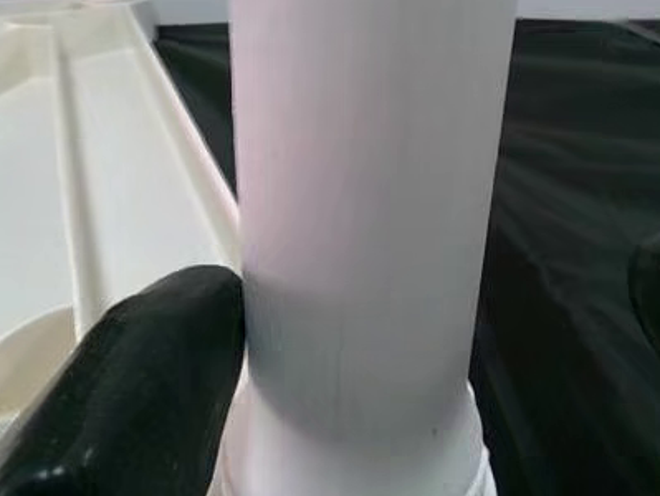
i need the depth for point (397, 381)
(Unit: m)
0.089 m
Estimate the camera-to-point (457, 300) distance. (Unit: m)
0.088 m
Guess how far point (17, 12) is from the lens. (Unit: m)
0.461 m
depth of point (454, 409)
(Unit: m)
0.097 m
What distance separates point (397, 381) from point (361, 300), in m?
0.014 m
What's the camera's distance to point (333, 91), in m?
0.073 m
